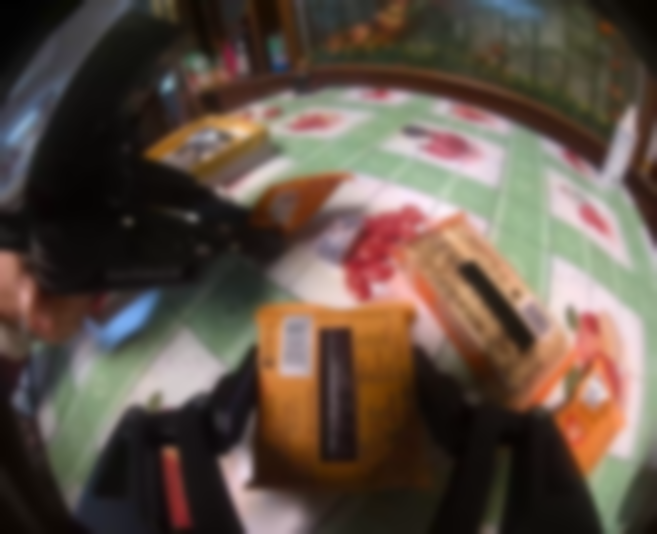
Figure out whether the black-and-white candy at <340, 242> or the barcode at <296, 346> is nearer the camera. the barcode
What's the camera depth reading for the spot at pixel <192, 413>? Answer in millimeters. 64 millimetres
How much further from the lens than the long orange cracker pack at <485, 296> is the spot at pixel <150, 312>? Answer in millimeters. 41 millimetres
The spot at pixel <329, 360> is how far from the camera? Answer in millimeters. 103 millimetres
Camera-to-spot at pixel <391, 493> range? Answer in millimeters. 85 millimetres
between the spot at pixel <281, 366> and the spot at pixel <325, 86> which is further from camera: the spot at pixel <325, 86>
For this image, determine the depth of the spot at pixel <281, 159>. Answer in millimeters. 260 millimetres
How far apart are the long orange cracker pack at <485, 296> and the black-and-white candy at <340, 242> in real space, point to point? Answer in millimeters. 90 millimetres
